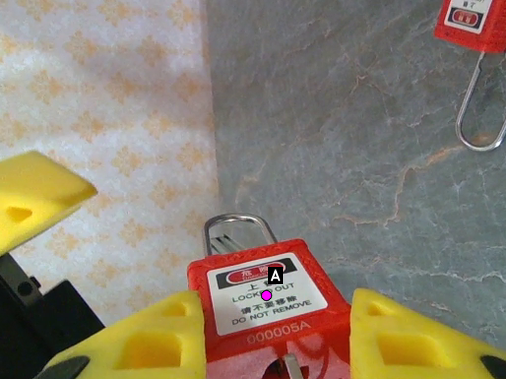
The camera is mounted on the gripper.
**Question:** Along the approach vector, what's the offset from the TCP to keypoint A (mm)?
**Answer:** 6 mm

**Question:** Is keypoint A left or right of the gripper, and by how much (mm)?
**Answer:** left 4 mm

